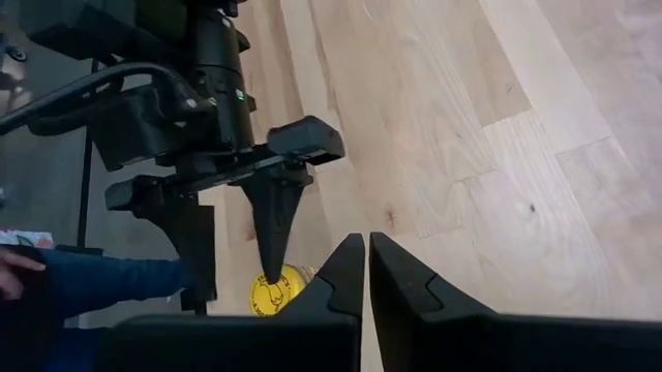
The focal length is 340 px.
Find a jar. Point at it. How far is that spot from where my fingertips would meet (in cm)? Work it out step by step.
Where the fingertips would meet: pixel (364, 244), depth: about 10.9 cm
Jar: pixel (271, 292), depth: about 26.7 cm
Forward = object depth - fingertip depth = 26.7 - 10.9 = 15.8 cm
Right of the fingertips: about -5.9 cm
Down from the fingertips: about 6.6 cm
Straight-line distance = sqrt(forward^2 + right^2 + down^2) = sqrt(15.8^2 + (-5.9)^2 + 6.6^2) = 18.1 cm
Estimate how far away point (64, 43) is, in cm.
18.3
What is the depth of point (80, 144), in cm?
214.8
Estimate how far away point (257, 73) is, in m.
0.485
